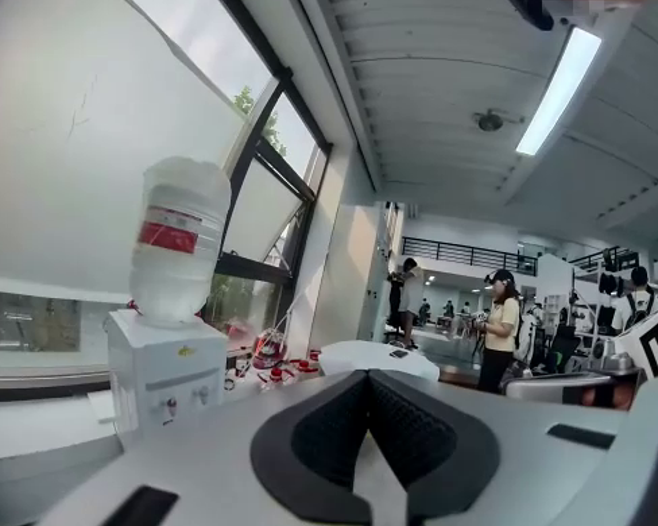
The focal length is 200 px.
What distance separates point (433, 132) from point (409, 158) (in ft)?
1.848

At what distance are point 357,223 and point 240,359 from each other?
4.552 ft

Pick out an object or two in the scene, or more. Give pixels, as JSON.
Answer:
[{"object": "clear bottle", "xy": [178, 235]}, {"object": "dispenser", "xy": [167, 383]}]

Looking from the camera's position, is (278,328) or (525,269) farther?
(525,269)

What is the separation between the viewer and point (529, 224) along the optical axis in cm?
218.5

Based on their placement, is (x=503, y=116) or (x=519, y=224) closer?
(x=503, y=116)

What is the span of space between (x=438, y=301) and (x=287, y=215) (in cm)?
470.2

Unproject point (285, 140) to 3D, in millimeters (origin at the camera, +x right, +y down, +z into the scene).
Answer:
(-403, -1049, 1635)

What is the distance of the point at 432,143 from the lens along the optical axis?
1.951 metres

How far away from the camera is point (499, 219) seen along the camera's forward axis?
2.380 metres

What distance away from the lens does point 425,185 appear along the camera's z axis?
2834 mm

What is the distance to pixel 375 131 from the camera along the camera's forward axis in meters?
2.065

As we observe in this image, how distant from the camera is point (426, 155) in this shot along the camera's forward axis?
2.183 m

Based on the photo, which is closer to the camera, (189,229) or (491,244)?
(189,229)

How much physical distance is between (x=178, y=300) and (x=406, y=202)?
3147 millimetres

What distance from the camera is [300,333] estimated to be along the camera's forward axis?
179.2 cm

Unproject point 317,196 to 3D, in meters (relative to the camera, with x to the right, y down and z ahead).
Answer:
(-0.124, -0.664, 1.998)

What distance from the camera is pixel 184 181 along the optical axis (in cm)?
46.6
